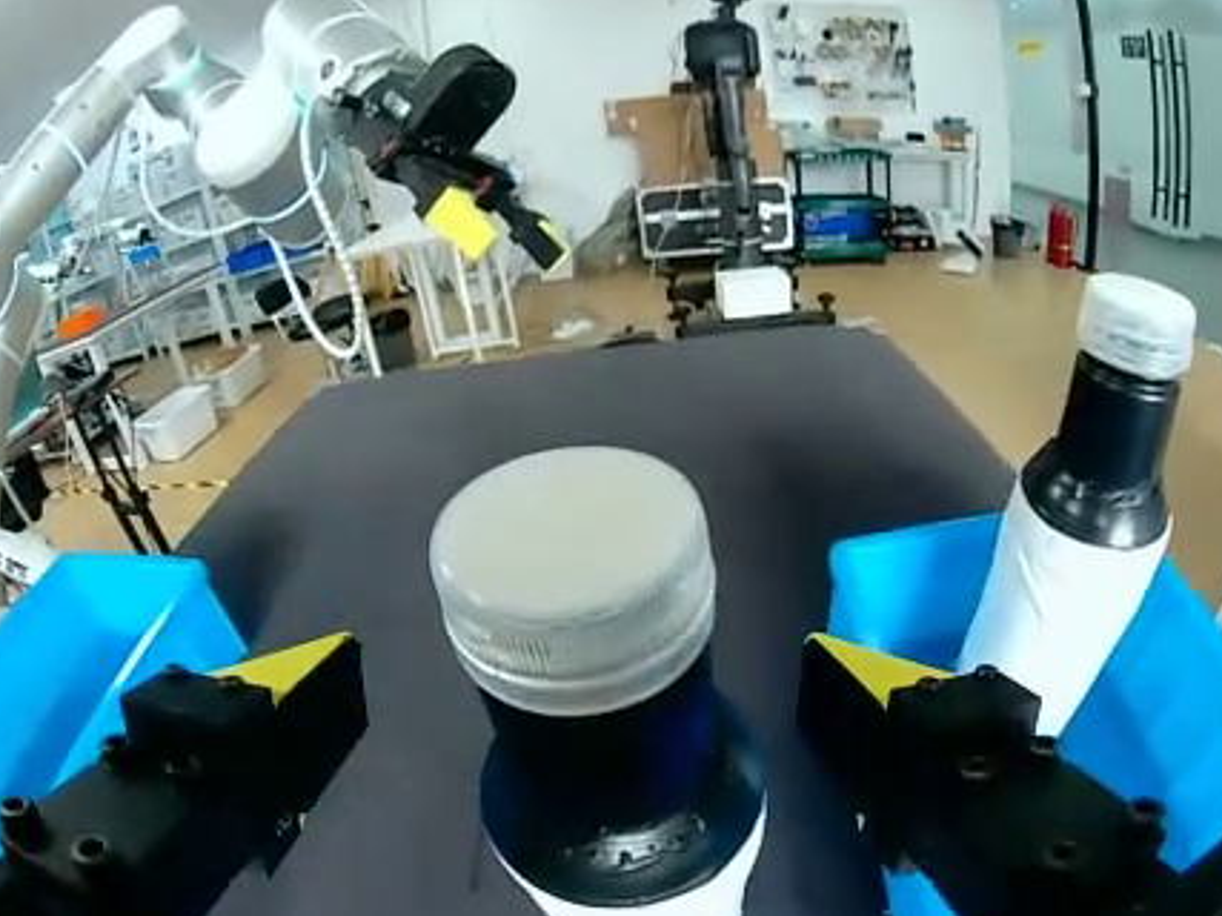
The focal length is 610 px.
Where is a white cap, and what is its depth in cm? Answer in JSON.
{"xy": [573, 573], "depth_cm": 7.3}
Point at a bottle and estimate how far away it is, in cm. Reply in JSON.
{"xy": [1083, 539], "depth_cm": 14.0}
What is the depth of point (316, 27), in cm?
37.6
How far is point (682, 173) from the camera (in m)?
3.694
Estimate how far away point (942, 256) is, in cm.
353.0
